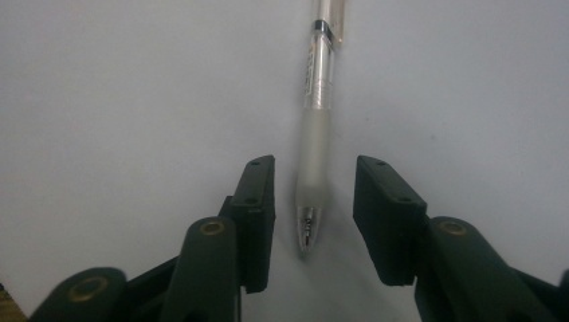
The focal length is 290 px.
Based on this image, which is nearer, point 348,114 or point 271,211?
point 271,211

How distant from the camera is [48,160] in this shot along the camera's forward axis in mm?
116

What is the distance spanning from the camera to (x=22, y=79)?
124mm

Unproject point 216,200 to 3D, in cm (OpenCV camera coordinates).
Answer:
(-2.7, 1.6, 11.6)

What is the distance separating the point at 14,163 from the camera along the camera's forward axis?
0.115 m

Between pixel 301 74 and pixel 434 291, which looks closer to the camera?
pixel 434 291

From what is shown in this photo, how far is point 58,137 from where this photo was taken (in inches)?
4.68

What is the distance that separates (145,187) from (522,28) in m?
0.193

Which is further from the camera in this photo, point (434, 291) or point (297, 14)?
point (297, 14)

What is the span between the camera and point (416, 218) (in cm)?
6.8

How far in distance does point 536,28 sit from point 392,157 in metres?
0.105

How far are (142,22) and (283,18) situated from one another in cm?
6.6

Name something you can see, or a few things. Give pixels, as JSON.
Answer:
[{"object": "clear pen", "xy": [316, 134]}]

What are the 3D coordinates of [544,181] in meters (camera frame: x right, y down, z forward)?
(0.113, 0.009, 0.126)

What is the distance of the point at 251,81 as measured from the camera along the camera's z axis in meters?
0.130

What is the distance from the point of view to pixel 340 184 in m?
0.121

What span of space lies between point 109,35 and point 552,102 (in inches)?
8.17

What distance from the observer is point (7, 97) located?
0.400 ft
